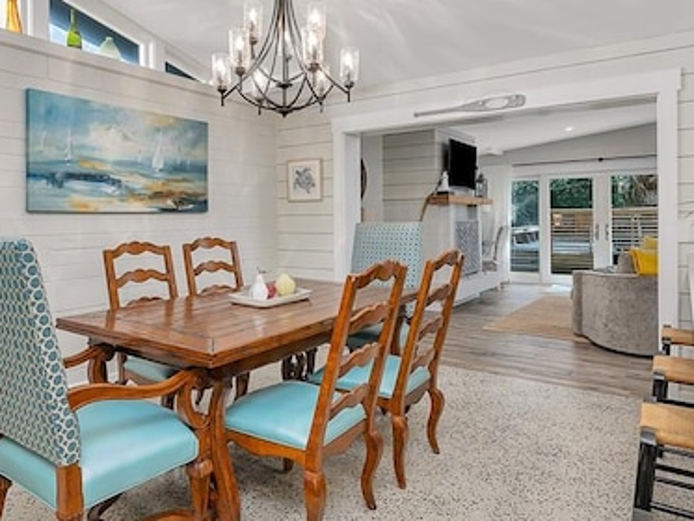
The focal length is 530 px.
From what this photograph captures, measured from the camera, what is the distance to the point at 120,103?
11.4ft

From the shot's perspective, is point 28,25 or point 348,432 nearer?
point 348,432

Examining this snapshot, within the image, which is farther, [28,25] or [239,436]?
[28,25]

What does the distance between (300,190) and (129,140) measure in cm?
173

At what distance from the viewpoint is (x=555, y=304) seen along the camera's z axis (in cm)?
742

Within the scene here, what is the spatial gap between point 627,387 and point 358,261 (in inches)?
78.8

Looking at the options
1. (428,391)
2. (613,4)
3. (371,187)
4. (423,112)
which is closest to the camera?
(428,391)

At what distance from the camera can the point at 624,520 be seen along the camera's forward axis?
216cm

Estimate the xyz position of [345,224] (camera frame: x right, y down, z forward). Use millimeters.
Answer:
(-37, -326, 4728)

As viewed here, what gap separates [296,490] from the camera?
2.29 metres

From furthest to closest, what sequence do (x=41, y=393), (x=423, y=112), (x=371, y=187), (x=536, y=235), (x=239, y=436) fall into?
(x=536, y=235)
(x=371, y=187)
(x=423, y=112)
(x=239, y=436)
(x=41, y=393)

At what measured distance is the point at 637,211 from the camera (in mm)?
9340

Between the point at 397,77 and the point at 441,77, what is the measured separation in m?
0.35

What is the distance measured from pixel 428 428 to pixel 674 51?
278cm

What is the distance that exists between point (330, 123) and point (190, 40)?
1382 mm

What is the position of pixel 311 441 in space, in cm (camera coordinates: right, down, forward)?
(-13, 60, 176)

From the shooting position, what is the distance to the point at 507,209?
10.0m

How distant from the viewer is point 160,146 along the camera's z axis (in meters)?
3.74

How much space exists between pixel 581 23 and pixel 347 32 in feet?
4.90

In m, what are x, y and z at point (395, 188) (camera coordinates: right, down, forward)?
(0.61, -0.97, 7.18)

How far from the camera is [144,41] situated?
151 inches

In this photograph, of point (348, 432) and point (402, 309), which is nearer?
point (348, 432)

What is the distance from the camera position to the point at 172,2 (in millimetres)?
3420
